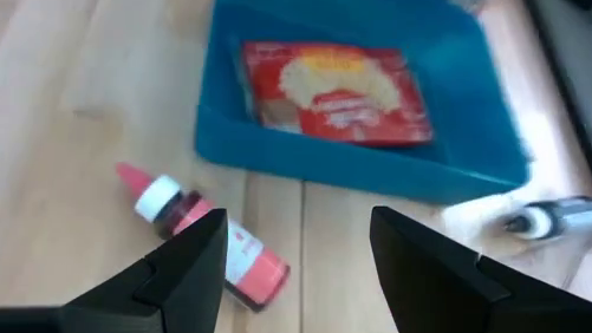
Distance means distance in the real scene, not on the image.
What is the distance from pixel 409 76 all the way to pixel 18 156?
320mm

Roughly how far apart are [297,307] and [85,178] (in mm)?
156

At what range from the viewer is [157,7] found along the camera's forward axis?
0.308 meters

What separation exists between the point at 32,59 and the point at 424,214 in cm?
31.7

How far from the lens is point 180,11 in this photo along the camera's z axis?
31.6 centimetres

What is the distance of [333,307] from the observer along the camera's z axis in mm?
260

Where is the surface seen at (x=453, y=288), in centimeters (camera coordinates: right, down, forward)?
(2.8, 2.2, 7.0)

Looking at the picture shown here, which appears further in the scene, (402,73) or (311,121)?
(402,73)

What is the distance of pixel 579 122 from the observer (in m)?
0.484

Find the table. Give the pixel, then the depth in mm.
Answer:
(265, 219), 267 mm

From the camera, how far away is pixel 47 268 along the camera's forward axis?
200 millimetres

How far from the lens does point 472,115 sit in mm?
359

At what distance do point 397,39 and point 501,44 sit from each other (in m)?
0.206

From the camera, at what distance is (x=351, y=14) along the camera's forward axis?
36.4cm

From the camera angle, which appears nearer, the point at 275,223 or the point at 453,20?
the point at 275,223

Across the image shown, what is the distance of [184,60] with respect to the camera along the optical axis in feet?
0.973

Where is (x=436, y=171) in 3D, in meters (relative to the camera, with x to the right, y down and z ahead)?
(0.095, 0.004, 0.267)
